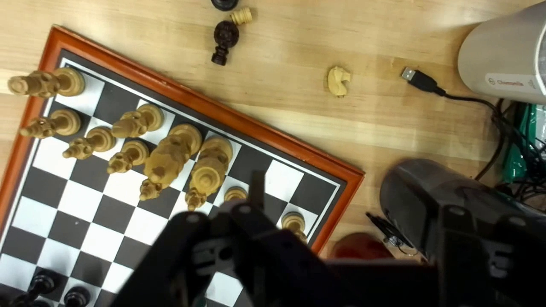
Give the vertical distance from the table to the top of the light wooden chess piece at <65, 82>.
9.5 centimetres

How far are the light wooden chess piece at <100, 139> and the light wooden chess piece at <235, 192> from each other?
15.3 centimetres

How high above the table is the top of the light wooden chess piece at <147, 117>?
10.3 centimetres

